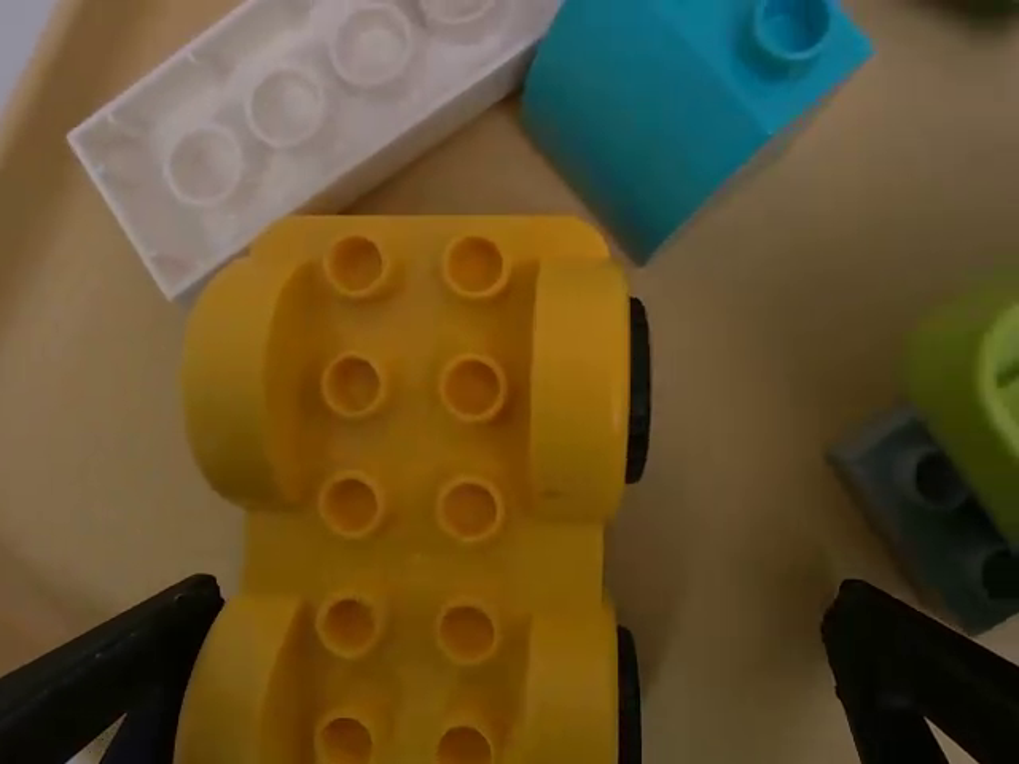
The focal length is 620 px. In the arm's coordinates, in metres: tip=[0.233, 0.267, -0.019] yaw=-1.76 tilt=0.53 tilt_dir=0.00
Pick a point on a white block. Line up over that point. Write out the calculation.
White block: at (325, 88)
Where the gripper would land: (526, 613)
Offset right in the image ≈ -0.032 m
Offset up in the image ≈ 0.082 m
Image right, in the arm's axes = (cos(yaw), sin(yaw)) = (cos(-1.76), sin(-1.76)) = (-0.188, -0.982)
Image up, in the arm's axes = (-sin(yaw), cos(yaw)) = (0.982, -0.188)
Move = offset right × image right + offset up × image up = -0.032 × (-0.188, -0.982) + 0.082 × (0.982, -0.188) = (0.087, 0.016) m
New position = tip + move = (0.233, 0.267) + (0.087, 0.016) = (0.320, 0.283) m
Length of the move = √(0.087² + 0.016²) = 0.088 m
Lined up already (within 0.02 m)? 0.088 ≥ 0.02, so no
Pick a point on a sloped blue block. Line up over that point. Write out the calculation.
Sloped blue block: at (647, 94)
Where the gripper would land: (526, 613)
Offset right in the image ≈ 0.018 m
Offset up in the image ≈ 0.073 m
Image right, in the arm's axes = (cos(yaw), sin(yaw)) = (cos(-1.76), sin(-1.76)) = (-0.188, -0.982)
Image up, in the arm's axes = (-sin(yaw), cos(yaw)) = (0.982, -0.188)
Move = offset right × image right + offset up × image up = 0.018 × (-0.188, -0.982) + 0.073 × (0.982, -0.188) = (0.068, -0.031) m
New position = tip + move = (0.233, 0.267) + (0.068, -0.031) = (0.301, 0.236) m
Length of the move = √(0.068² + (-0.031)²) = 0.075 m
Lined up already (within 0.02 m)? 0.075 ≥ 0.02, so no
